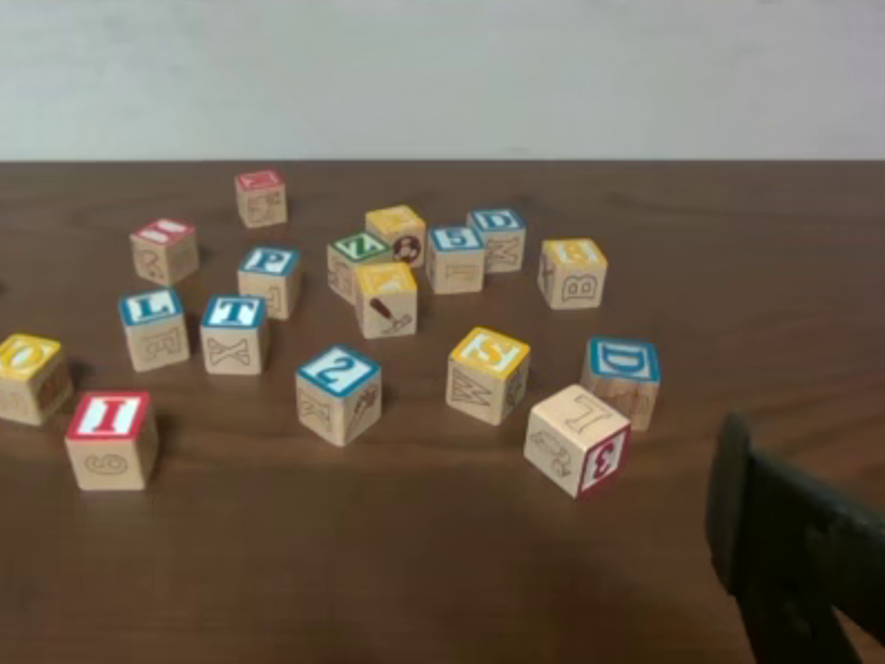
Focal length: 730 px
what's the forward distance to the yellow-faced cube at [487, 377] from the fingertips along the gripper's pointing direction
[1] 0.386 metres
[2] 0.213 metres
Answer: [2] 0.213 metres
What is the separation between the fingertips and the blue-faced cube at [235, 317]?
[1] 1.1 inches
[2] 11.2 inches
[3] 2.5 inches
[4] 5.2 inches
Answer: [2] 11.2 inches
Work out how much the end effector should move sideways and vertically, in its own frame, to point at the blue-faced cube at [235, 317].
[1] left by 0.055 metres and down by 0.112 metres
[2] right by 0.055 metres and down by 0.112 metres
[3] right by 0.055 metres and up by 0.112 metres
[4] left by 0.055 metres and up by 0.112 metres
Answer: [1] left by 0.055 metres and down by 0.112 metres
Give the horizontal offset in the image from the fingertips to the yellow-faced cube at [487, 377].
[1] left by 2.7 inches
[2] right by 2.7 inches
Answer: [2] right by 2.7 inches
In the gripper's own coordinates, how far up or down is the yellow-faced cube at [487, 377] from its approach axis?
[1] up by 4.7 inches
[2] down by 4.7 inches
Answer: [2] down by 4.7 inches
